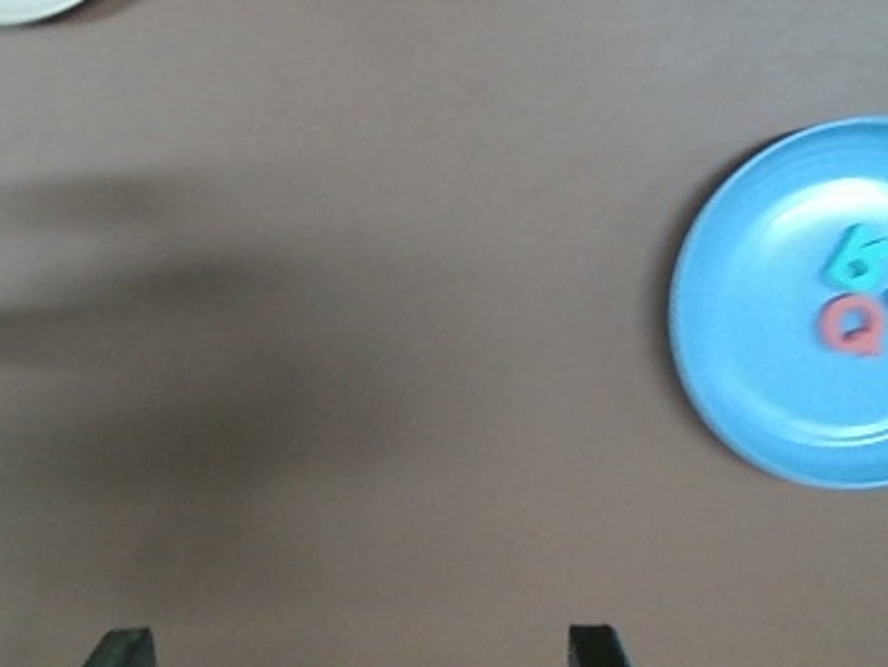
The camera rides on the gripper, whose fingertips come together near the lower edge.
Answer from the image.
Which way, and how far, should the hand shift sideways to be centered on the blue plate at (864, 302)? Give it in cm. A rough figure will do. Right 25 centimeters
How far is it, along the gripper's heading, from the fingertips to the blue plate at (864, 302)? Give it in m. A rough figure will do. 0.36 meters
